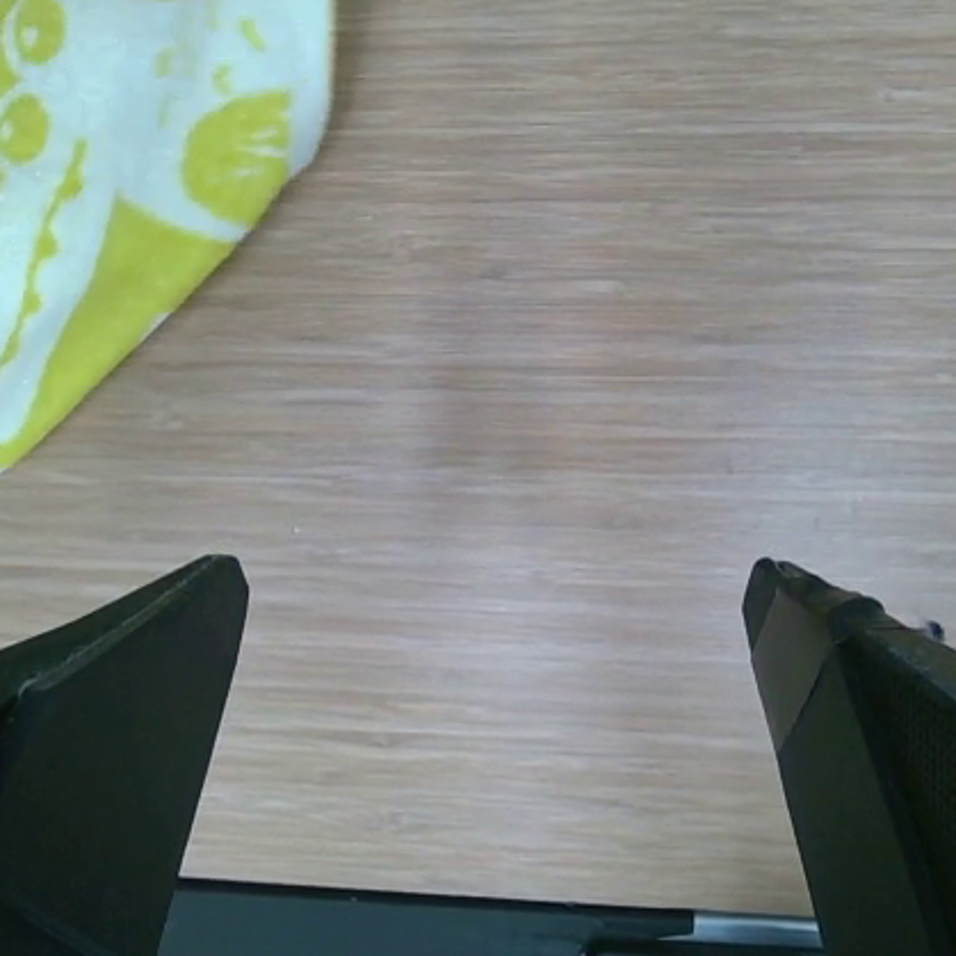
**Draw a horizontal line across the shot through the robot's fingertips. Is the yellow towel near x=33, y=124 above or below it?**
Above.

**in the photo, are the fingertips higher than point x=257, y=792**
Yes.

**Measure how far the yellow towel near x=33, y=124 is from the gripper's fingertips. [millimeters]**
298mm.

